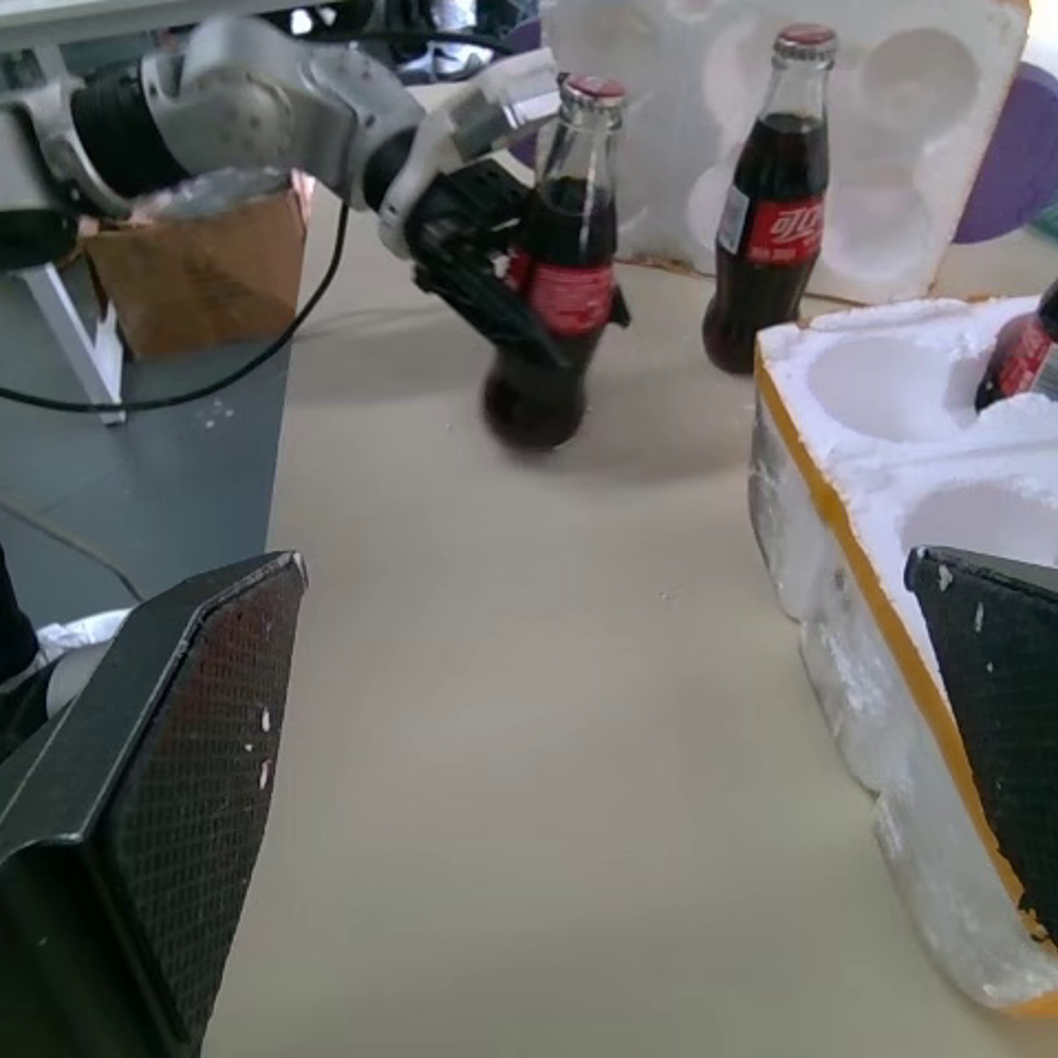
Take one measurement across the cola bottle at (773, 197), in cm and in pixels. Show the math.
Physical size ~ 4.6 cm
Opposite edges: (730, 187), (822, 210)
Size in pixels = sqrt((822 - 730)**2 + (210 - 187)**2) = 95 px
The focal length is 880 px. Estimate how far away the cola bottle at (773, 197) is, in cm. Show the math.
Distance from the camera = focal length * physical size / size in pixels = 880 * 4.6 / 95 = 42.6 cm
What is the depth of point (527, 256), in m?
0.403
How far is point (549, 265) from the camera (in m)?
0.399
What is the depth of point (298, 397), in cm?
52.8
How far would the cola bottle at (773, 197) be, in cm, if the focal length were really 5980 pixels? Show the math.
Distance from the camera = focal length * physical size / size in pixels = 5980 * 4.6 / 95 = 289.6 cm
